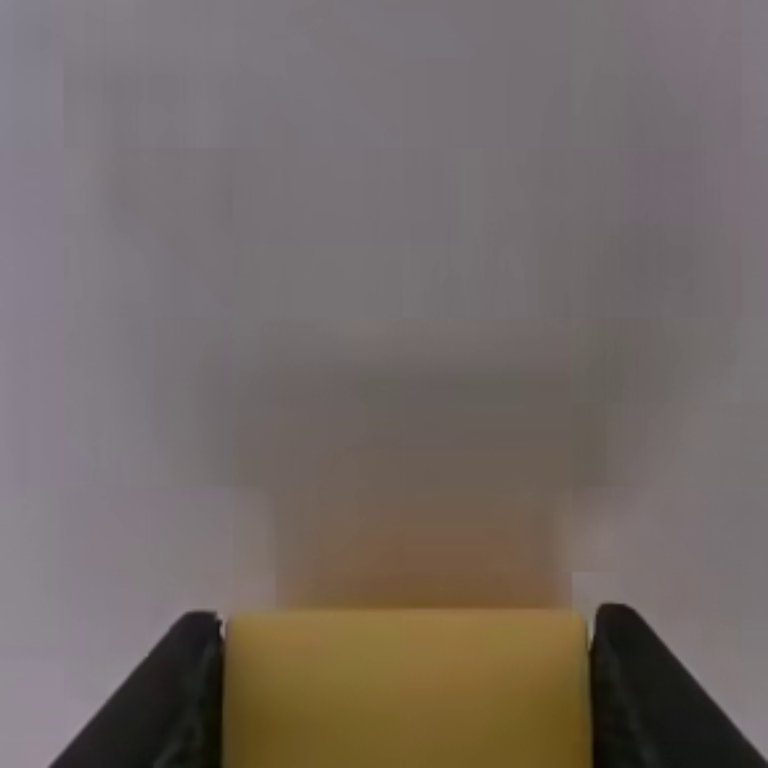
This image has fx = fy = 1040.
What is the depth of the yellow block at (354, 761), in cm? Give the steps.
Real span ≈ 2.9 cm
Edges: (226, 761), (589, 761)
Span in pixels = 589 − 226 = 363 px
Depth = focal length × real span ÷ span in pixels = 1040 × 2.9 ÷ 363 = 8.3 cm
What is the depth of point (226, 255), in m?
0.096
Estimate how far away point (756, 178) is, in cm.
9.0
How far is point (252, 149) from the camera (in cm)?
9.1
